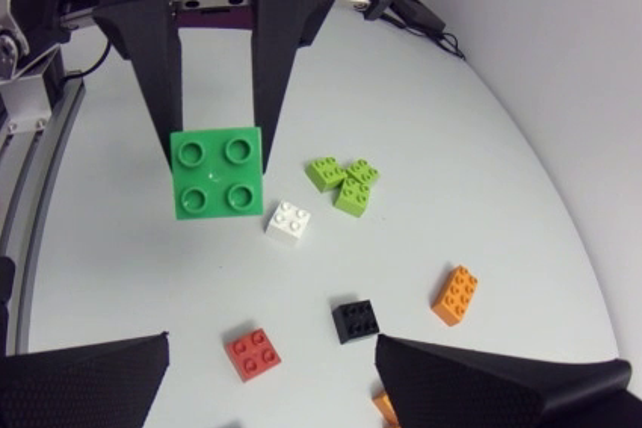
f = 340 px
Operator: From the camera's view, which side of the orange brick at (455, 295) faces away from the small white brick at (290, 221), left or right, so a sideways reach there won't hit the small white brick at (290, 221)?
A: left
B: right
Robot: B
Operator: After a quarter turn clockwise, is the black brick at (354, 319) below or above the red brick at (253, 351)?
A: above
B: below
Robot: B
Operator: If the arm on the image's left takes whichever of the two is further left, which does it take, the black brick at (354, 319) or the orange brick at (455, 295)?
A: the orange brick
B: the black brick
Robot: B
